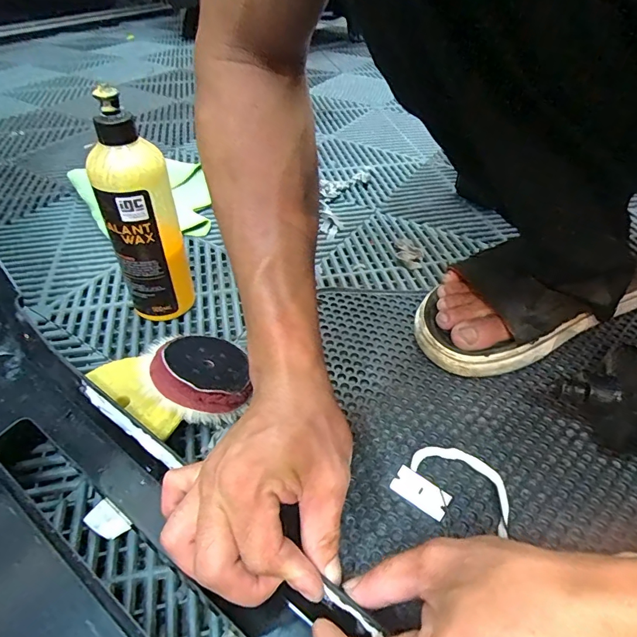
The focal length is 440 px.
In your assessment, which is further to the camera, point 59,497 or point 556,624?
point 59,497

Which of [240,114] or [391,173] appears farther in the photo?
[391,173]

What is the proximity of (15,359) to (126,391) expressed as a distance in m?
0.10

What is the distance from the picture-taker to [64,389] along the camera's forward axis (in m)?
0.34

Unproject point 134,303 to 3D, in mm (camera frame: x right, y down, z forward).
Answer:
(-199, -16, 476)

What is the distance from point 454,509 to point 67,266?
1.592 ft

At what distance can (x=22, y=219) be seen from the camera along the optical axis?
58.6 centimetres

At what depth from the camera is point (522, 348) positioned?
1.297ft

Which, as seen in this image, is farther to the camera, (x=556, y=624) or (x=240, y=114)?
(x=240, y=114)

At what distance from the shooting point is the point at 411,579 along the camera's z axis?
21.8 cm

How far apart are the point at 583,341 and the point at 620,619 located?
0.30m

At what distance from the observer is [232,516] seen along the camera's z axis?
0.23 meters

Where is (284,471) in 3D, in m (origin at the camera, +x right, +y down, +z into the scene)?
(-0.018, 0.082, 0.235)

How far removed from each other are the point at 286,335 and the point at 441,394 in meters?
0.18

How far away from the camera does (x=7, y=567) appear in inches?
10.46

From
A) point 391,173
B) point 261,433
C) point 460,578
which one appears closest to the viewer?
point 460,578

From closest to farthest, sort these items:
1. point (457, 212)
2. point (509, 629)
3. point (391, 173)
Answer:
point (509, 629), point (457, 212), point (391, 173)

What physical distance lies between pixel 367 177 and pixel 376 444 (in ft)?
1.52

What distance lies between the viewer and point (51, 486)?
0.33m

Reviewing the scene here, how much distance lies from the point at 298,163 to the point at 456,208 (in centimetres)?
40.1

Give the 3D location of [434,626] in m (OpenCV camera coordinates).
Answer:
(0.048, 0.127, 0.180)

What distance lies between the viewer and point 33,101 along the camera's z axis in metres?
0.88

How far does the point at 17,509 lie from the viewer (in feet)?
0.96
